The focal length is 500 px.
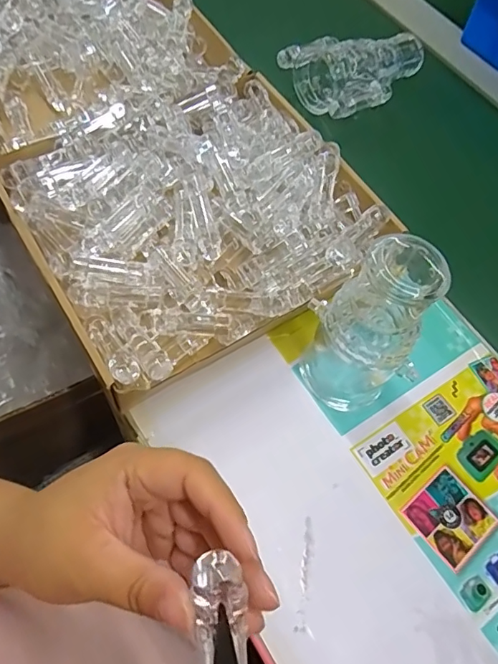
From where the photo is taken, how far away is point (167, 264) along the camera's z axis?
47.4cm

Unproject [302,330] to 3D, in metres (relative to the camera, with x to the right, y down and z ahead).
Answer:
(0.053, -0.001, 0.489)

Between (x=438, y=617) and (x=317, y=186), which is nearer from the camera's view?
(x=438, y=617)

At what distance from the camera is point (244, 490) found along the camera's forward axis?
0.411 m

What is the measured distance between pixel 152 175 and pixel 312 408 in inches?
10.40

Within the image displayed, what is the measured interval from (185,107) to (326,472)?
396 millimetres

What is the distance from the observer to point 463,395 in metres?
0.464

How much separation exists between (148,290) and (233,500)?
0.926 ft

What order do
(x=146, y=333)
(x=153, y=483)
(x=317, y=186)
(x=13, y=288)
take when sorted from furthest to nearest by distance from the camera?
(x=13, y=288) > (x=317, y=186) > (x=146, y=333) > (x=153, y=483)

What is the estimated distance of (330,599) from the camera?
1.236ft

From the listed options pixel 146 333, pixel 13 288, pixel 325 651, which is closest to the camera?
pixel 325 651

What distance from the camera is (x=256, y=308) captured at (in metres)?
0.445

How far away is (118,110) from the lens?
0.498 meters

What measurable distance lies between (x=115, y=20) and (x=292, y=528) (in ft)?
1.978

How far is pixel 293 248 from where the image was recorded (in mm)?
462

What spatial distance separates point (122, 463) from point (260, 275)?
0.863ft

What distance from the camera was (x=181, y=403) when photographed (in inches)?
17.37

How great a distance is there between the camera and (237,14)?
1.121 meters

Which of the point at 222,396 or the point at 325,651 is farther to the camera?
the point at 222,396

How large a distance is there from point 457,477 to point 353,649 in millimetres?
164

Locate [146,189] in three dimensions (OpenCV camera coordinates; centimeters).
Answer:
(-9.6, -13.3, 46.6)

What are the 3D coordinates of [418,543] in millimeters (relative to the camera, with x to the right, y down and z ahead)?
(138, 172, 402)

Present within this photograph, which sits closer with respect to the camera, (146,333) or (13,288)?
(146,333)
